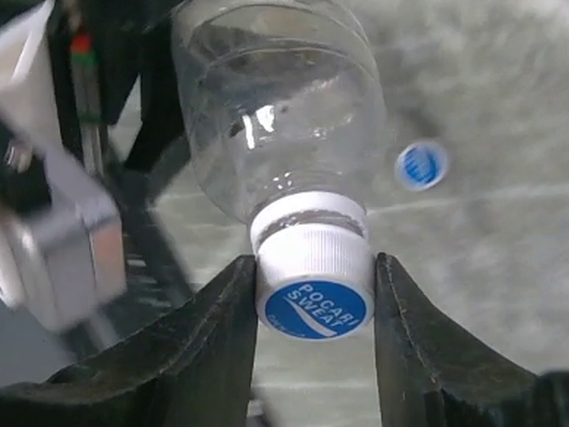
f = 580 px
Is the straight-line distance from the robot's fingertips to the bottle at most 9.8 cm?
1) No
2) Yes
2
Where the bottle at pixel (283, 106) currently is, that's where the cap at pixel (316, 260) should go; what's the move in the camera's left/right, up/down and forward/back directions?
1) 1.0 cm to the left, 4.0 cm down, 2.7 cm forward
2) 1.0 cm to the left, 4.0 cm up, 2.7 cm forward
2
